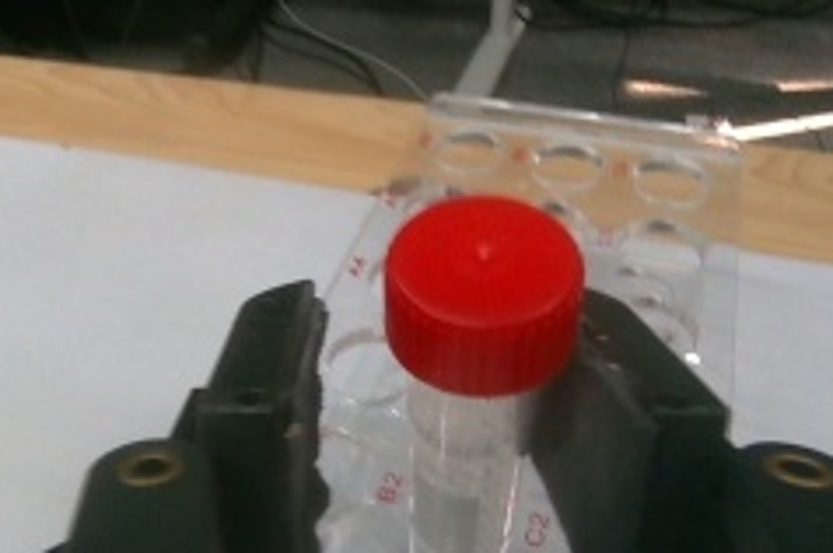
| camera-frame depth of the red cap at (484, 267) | 0.066 m |
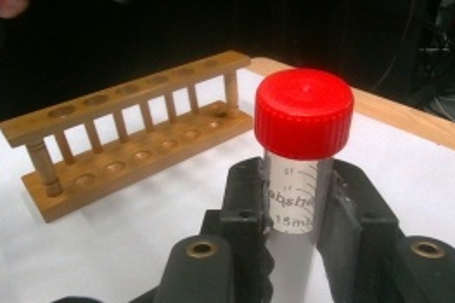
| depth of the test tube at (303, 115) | 0.061 m |
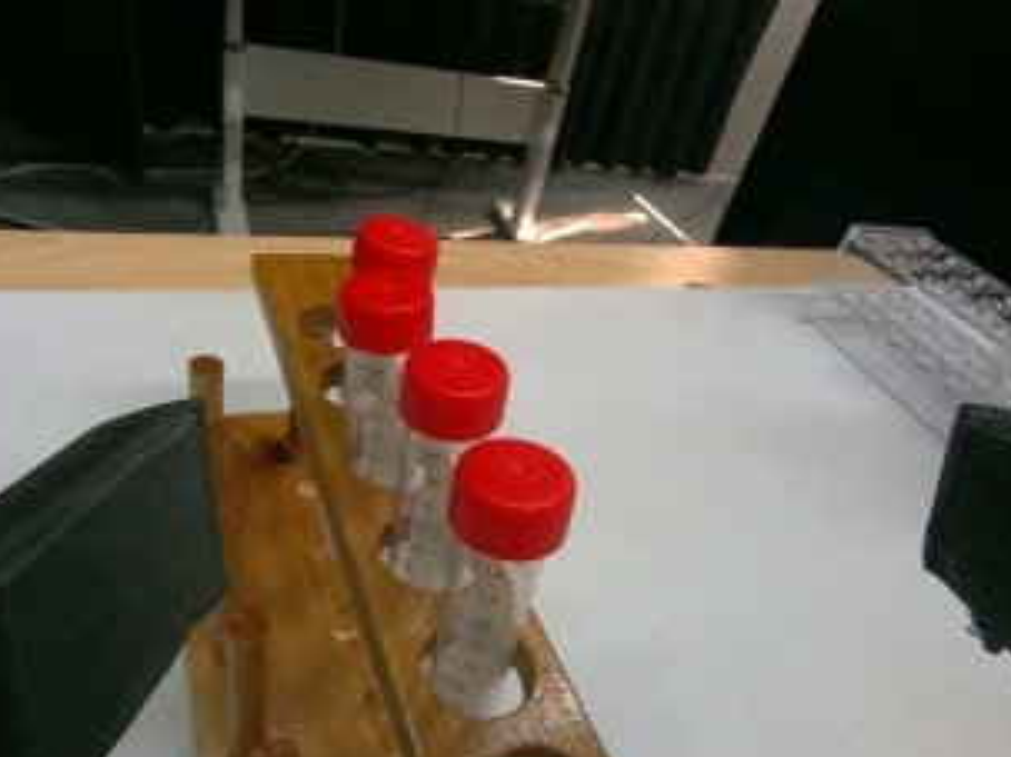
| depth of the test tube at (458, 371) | 0.139 m |
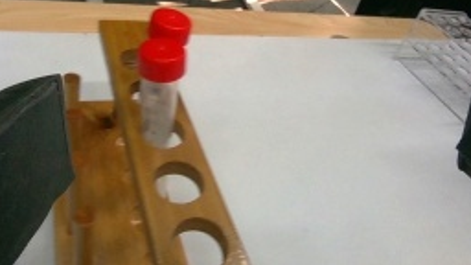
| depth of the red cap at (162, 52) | 0.169 m |
